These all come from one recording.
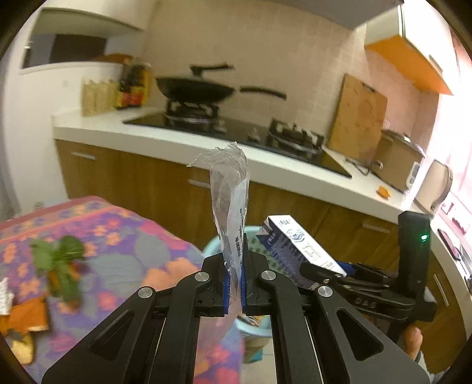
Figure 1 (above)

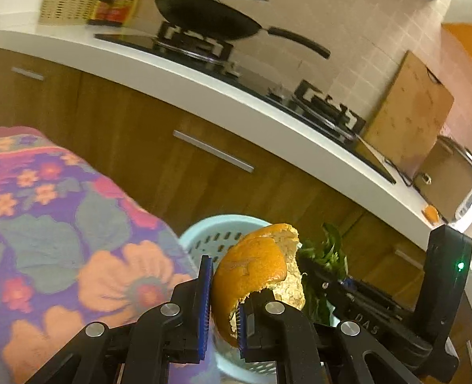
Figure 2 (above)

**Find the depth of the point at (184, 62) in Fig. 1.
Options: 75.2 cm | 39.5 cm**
75.2 cm

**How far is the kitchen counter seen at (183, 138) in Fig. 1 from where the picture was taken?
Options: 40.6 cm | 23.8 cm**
40.6 cm

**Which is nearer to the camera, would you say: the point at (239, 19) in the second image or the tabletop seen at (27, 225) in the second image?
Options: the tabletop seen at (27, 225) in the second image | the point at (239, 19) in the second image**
the tabletop seen at (27, 225) in the second image

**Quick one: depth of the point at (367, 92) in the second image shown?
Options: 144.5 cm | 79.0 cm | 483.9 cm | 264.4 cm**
79.0 cm

